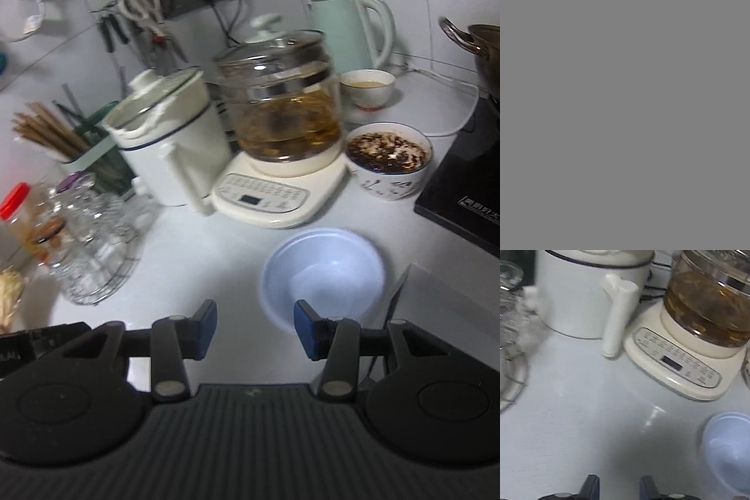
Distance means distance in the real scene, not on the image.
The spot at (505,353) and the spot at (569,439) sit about 13.7 cm from each other.
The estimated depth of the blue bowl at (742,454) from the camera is 36.3 cm.
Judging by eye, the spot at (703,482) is 32.6 cm from the camera.
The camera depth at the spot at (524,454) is 29.8 cm.
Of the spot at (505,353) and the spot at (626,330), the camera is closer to the spot at (505,353).
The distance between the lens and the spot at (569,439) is 32.5 cm.
